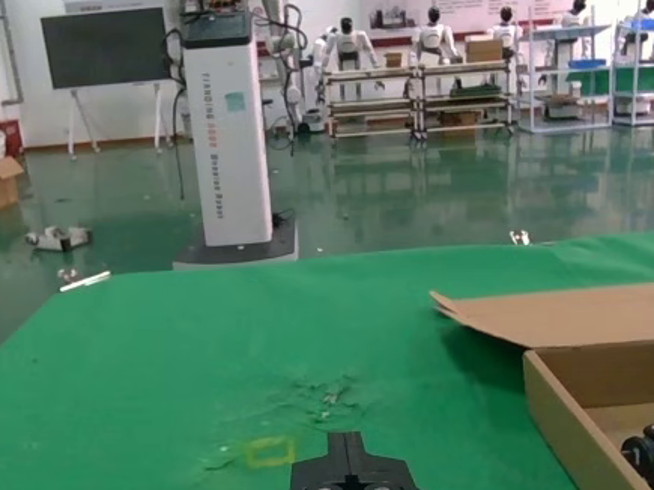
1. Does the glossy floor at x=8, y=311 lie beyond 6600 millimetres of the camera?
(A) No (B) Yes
(A)
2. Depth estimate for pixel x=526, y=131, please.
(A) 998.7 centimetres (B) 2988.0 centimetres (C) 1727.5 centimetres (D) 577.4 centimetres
(D)
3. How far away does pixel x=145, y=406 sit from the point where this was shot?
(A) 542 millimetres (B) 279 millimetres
(A)
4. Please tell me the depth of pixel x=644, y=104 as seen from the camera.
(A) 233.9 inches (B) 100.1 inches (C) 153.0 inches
(A)
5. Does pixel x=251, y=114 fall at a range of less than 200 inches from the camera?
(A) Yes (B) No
(A)
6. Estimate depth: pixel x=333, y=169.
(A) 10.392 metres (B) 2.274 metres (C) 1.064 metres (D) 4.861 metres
(D)
